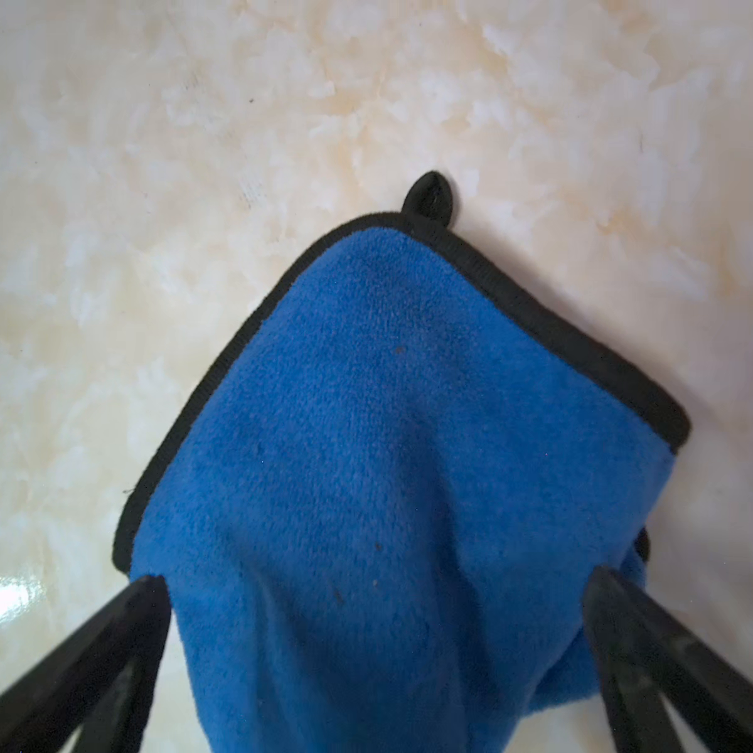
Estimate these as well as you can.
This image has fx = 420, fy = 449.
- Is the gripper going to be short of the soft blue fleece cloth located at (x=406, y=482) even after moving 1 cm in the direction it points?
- Yes.
